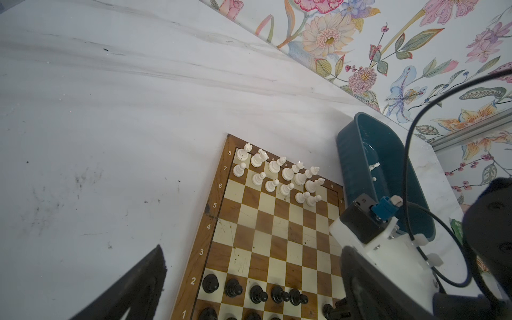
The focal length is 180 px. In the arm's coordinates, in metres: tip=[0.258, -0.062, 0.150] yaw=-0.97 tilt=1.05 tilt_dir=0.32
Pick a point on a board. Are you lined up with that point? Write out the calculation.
Board: at (265, 242)
Going straight down, the gripper lands at: (201, 263)
Error right in the image ~ 0.079 m
Error up in the image ~ 0.021 m
Image right, in the arm's axes = (cos(yaw), sin(yaw)) = (cos(-0.97), sin(-0.97)) = (0.565, -0.825)
Image up, in the arm's axes = (-sin(yaw), cos(yaw)) = (0.825, 0.565)
Move = error right * image right + error up * image up = 0.079 * (0.565, -0.825) + 0.021 * (0.825, 0.565) = (0.062, -0.053) m
New position = tip + move = (0.258, -0.062) + (0.062, -0.053) = (0.320, -0.115) m
Distance to move = sqrt(0.062**2 + (-0.053)**2) = 0.082 m
Lined up (within 0.02 m)? 0.082 >= 0.02, so no
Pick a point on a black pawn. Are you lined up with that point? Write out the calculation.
Black pawn: at (233, 290)
Going straight down, the gripper lands at: (201, 263)
Error right in the image ~ 0.032 m
Error up in the image ~ -0.023 m
Image right, in the arm's axes = (cos(yaw), sin(yaw)) = (cos(-0.97), sin(-0.97)) = (0.565, -0.825)
Image up, in the arm's axes = (-sin(yaw), cos(yaw)) = (0.825, 0.565)
Move = error right * image right + error up * image up = 0.032 * (0.565, -0.825) + (-0.023) * (0.825, 0.565) = (-0.001, -0.039) m
New position = tip + move = (0.258, -0.062) + (-0.001, -0.039) = (0.257, -0.101) m
Distance to move = sqrt((-0.001)**2 + (-0.039)**2) = 0.039 m
Lined up (within 0.02 m)? 0.039 >= 0.02, so no
